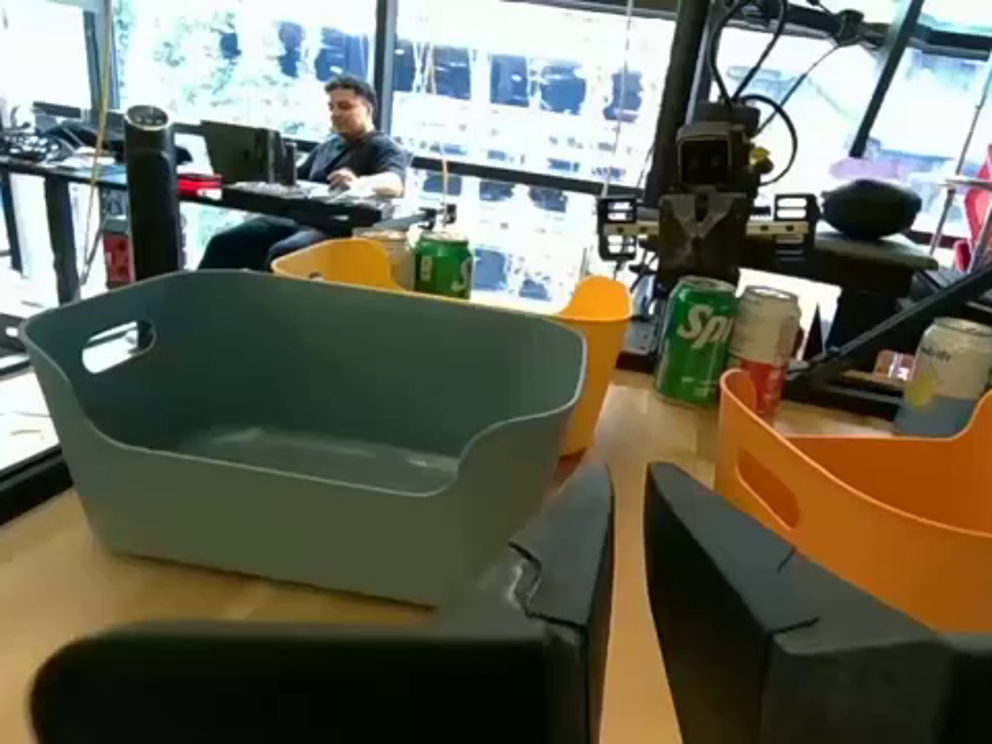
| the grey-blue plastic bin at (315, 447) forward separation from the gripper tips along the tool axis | 33.5cm |
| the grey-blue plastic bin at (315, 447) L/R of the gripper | left |
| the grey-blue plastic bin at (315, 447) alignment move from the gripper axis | left by 17.7cm, down by 15.4cm |
